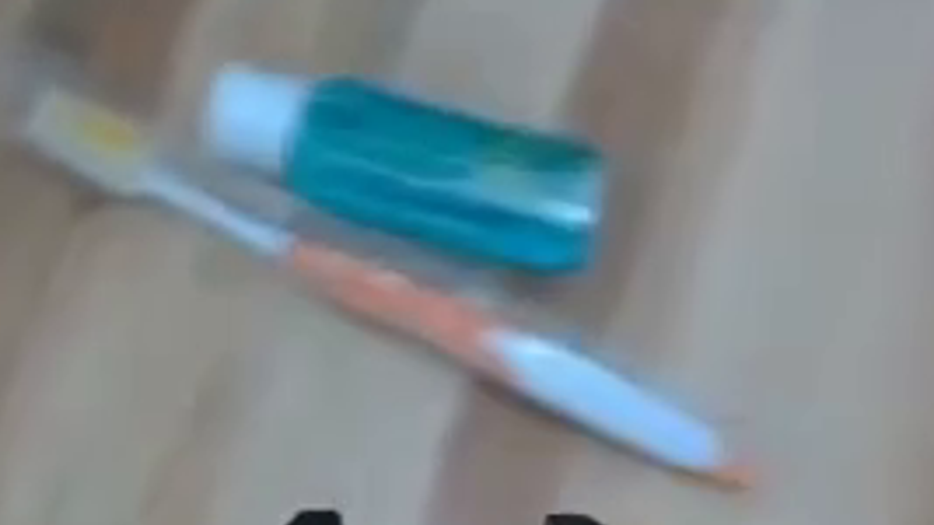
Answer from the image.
> Does the teal bottle at pixel (480,187) have a width larger than 3 inches? Reply YES or NO.
NO.
> Estimate, in the real 3D scene, the distance from the orange-and-white toothbrush at pixel (75,131) to the teal bottle at pixel (480,187). (in inches) Number only.
3.8
> Work out how long the teal bottle at pixel (480,187) is. (in inches) Number only.
3.6
